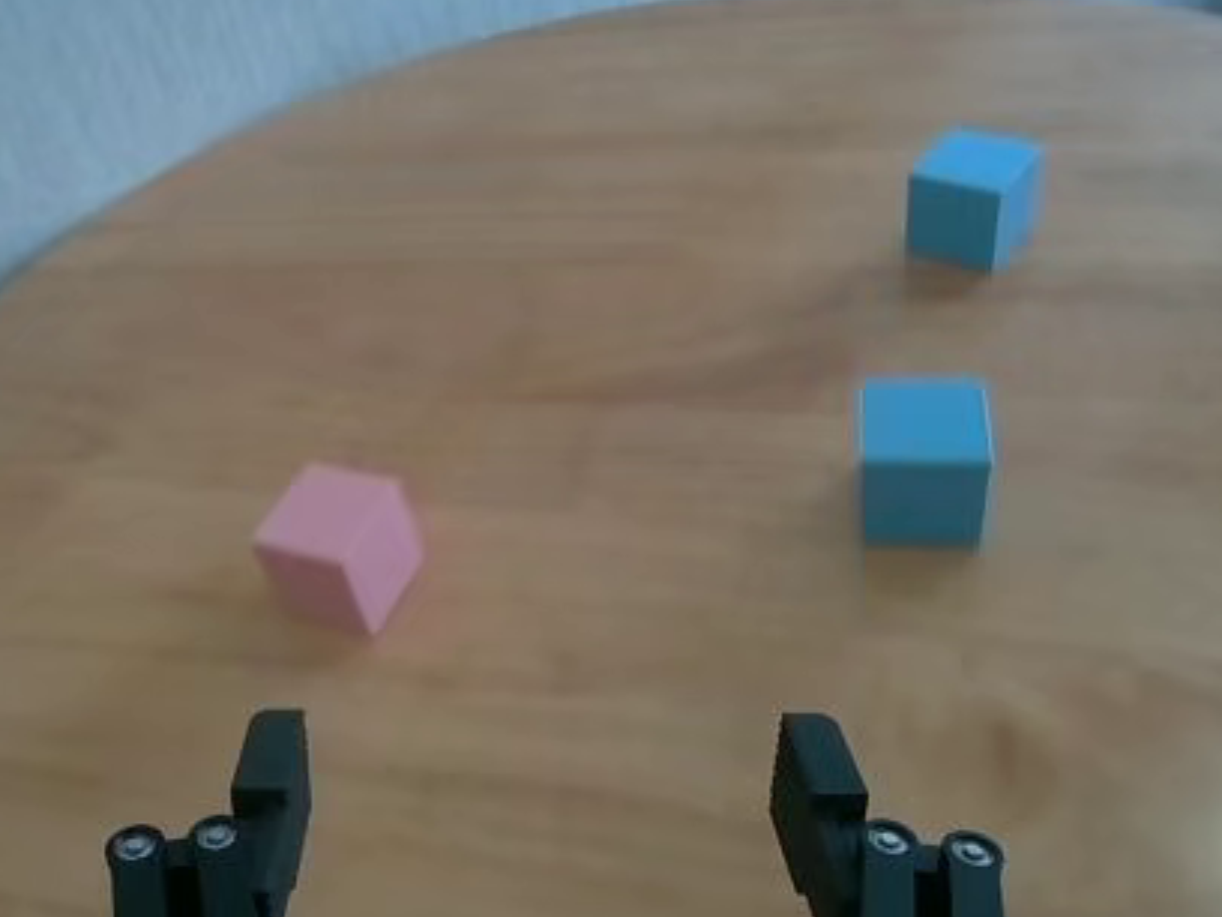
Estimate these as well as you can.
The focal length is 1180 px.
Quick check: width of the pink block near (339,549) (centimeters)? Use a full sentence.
Edge to edge, the pink block near (339,549) spans 4.1cm.
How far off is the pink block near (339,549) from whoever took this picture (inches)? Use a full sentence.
The pink block near (339,549) lies at roughly 11.7in from the camera.
